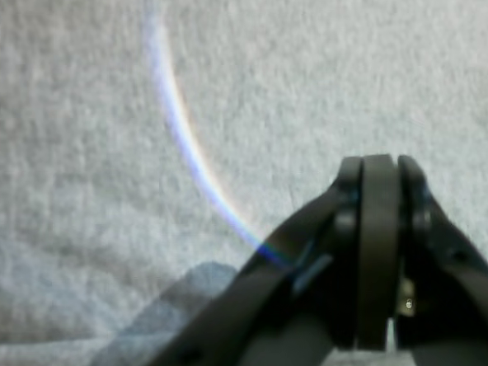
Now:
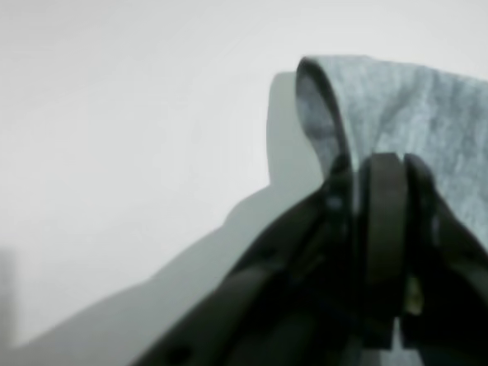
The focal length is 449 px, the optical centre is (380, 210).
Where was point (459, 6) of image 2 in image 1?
out of view
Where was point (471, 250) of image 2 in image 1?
on the gripper
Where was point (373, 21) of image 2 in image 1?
out of view
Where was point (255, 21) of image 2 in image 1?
out of view
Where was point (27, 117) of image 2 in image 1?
out of view
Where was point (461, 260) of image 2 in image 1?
on the gripper
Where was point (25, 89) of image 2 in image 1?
out of view
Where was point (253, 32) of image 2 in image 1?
out of view
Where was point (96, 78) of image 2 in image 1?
out of view
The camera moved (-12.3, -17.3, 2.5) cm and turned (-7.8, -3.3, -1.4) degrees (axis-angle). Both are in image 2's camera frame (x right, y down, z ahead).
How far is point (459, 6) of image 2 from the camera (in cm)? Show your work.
Same point in image 1: out of view, so can't triangulate
Depth by eye ≈ 17.2 cm
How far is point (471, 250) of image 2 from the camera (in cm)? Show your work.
Same point in image 1: it moves with the camera, so can't triangulate
Depth by eye ≈ 8.9 cm
